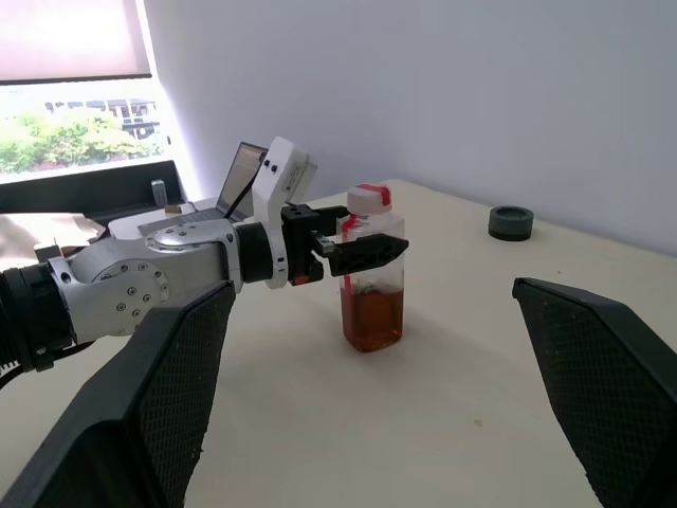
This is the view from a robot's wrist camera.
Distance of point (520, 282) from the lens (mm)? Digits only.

102

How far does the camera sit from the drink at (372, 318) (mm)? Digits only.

381

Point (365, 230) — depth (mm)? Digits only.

331

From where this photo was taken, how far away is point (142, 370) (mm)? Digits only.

62

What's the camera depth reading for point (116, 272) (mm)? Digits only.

252

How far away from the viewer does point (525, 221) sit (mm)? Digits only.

616

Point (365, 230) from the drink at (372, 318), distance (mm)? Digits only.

92

